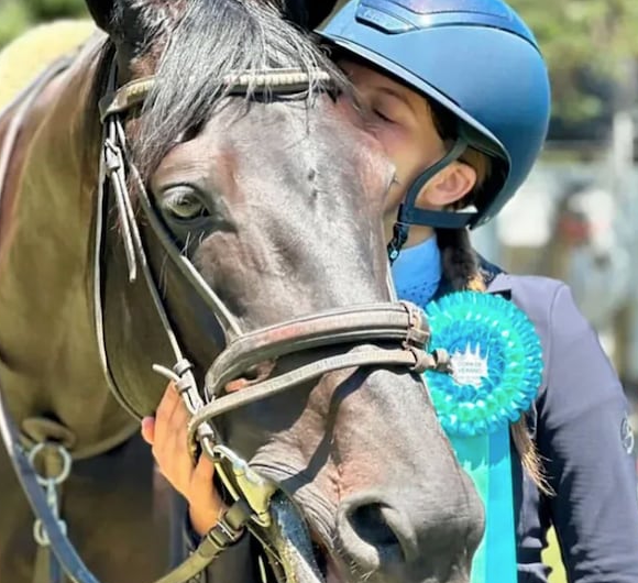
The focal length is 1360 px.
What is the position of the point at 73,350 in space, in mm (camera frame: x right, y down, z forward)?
(-475, 114, 2643)

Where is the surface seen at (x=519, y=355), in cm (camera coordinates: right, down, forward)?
(31, 10, 211)

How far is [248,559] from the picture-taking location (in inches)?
91.6

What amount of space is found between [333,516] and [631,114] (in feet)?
43.1

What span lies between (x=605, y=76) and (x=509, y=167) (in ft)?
32.9

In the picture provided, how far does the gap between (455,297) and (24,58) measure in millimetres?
1603

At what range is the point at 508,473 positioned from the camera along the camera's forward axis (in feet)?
6.98

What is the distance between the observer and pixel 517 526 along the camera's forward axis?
7.06 feet

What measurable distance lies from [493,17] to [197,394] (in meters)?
0.88

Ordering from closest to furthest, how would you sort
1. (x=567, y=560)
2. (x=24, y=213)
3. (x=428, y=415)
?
(x=428, y=415), (x=567, y=560), (x=24, y=213)

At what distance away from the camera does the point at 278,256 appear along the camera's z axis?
6.12 ft

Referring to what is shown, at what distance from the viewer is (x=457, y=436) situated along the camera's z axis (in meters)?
2.16

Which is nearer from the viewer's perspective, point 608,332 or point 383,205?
point 383,205

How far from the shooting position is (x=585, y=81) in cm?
1363

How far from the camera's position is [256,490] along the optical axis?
6.06 feet

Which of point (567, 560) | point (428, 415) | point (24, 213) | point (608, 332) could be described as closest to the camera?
point (428, 415)

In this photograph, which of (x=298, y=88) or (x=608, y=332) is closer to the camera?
(x=298, y=88)

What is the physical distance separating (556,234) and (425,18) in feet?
37.2

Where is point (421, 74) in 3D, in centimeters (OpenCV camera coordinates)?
(17, -36, 223)

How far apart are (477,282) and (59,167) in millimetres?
796

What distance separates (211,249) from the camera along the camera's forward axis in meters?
1.93

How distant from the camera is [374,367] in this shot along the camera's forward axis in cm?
180
